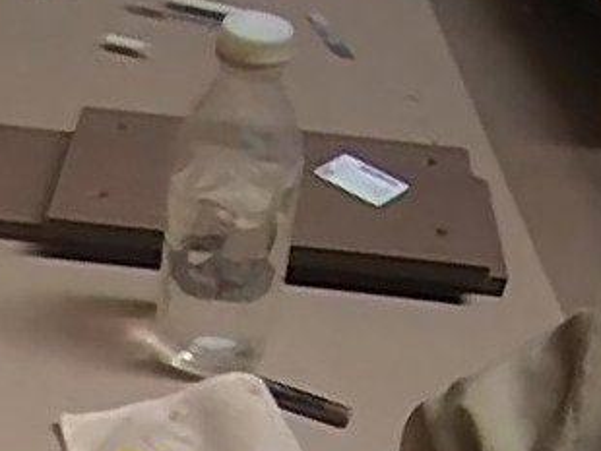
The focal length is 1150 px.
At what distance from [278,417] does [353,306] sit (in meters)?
0.14

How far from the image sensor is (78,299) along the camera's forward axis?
0.77 m

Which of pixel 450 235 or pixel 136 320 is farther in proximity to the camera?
pixel 450 235

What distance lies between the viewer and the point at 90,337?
2.428ft

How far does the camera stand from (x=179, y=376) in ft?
2.38

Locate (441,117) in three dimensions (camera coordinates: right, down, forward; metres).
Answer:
(0.124, -0.095, 1.053)

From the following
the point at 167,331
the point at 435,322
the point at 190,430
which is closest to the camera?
the point at 190,430

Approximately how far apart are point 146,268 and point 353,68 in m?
0.42

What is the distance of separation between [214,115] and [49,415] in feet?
0.67

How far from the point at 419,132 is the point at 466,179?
0.14 m

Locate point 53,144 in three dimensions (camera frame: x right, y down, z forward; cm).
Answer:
(-19.2, -6.4, 88.9)

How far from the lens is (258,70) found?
0.62m

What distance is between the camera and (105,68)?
1055 millimetres

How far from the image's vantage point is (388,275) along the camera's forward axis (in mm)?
807

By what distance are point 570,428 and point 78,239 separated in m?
0.53

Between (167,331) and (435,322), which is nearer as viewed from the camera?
(167,331)

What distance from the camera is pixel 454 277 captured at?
811 millimetres

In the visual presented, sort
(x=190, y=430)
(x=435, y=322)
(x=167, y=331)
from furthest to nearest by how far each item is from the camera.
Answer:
(x=435, y=322) → (x=167, y=331) → (x=190, y=430)

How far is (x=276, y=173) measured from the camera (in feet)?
2.22

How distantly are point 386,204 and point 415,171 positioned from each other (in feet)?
0.17

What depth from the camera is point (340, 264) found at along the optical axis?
804 mm

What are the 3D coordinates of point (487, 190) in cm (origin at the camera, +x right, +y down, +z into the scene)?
(14.4, -2.6, 91.3)
